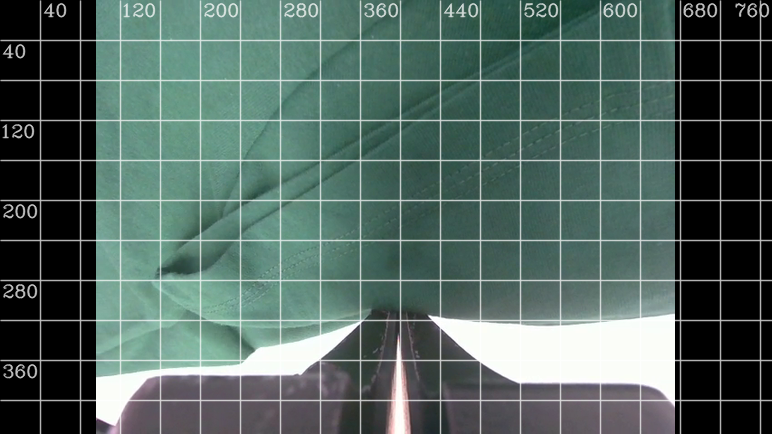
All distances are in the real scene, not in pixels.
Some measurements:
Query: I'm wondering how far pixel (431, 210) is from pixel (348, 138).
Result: Straight line: 3.0cm.
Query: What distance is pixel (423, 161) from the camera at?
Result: Close to 9.1cm.
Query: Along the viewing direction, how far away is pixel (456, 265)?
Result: It's about 10.3cm away.
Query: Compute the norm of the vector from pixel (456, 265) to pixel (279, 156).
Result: I get 6.1cm.
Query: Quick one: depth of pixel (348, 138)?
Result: 9.5cm, roughly.
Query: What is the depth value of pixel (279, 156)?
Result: Its depth is about 10.1cm.
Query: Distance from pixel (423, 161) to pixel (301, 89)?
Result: Roughly 3.9cm in a straight line.
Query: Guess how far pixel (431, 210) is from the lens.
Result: About 9.6cm.
